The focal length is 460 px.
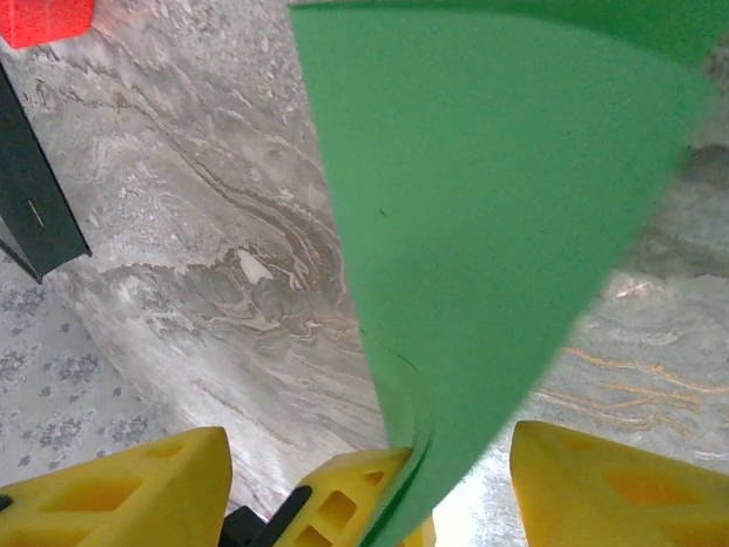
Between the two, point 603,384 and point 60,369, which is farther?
point 60,369

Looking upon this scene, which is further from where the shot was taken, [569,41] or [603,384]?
[603,384]

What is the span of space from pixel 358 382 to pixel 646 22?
165mm

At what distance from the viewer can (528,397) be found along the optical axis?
0.140m

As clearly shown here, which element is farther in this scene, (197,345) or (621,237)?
(197,345)

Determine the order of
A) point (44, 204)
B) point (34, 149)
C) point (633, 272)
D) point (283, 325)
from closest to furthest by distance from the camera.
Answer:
point (633, 272) → point (283, 325) → point (34, 149) → point (44, 204)

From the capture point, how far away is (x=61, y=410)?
1.991 ft

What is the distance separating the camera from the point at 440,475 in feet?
0.586

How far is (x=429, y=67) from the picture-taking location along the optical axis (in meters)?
0.099

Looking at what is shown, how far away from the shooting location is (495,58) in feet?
0.292

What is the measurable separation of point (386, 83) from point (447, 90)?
1.7 centimetres

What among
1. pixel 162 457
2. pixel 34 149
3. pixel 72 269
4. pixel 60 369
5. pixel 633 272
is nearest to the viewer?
pixel 162 457

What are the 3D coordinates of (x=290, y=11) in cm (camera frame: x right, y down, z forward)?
(-1.9, -6.6, 11.5)

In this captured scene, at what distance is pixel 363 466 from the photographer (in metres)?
0.155

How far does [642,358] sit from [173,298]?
0.273 m

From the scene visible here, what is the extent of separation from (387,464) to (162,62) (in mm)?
161

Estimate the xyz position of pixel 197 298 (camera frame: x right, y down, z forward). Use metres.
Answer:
(-0.099, 0.015, 0.273)

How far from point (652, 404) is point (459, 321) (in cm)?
5.3

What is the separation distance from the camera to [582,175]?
0.091 meters

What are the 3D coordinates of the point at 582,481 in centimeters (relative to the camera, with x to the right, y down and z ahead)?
(3.2, 3.0, 6.6)

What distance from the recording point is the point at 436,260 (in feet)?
0.427

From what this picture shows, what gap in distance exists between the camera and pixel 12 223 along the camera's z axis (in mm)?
303

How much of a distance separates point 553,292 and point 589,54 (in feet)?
0.180
